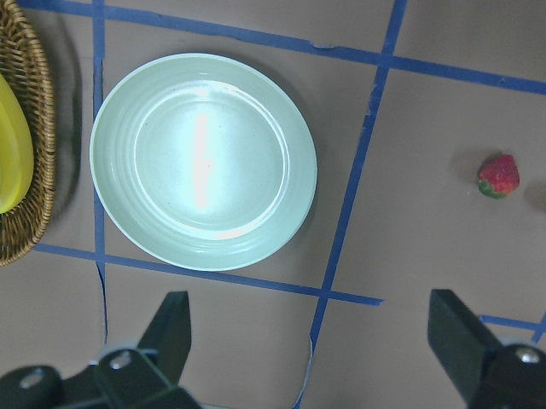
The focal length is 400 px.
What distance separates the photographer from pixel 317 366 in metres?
0.465

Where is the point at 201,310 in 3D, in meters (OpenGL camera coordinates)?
(-0.086, -0.118, -0.439)

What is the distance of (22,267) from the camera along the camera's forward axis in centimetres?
42.6

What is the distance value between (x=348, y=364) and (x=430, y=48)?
1.130 ft

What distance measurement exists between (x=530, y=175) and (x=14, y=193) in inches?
18.27

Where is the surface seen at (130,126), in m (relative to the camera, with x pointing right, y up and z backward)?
(-0.131, 0.068, -0.350)

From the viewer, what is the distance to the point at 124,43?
13.10 inches

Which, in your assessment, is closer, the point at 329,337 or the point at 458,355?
the point at 458,355

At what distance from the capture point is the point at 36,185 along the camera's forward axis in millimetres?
366

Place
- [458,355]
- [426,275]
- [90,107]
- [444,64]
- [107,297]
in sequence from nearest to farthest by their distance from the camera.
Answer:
1. [458,355]
2. [444,64]
3. [90,107]
4. [426,275]
5. [107,297]

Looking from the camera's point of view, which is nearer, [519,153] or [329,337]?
[519,153]

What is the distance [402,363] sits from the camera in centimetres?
45.8

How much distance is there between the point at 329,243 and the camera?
40.0 cm

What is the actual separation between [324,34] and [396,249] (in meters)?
0.214

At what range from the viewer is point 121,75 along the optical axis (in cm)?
34.3

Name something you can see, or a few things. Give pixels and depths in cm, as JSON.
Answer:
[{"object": "plate", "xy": [203, 163], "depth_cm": 36.6}]

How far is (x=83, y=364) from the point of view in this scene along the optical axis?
0.478 meters

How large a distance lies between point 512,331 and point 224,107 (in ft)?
1.264
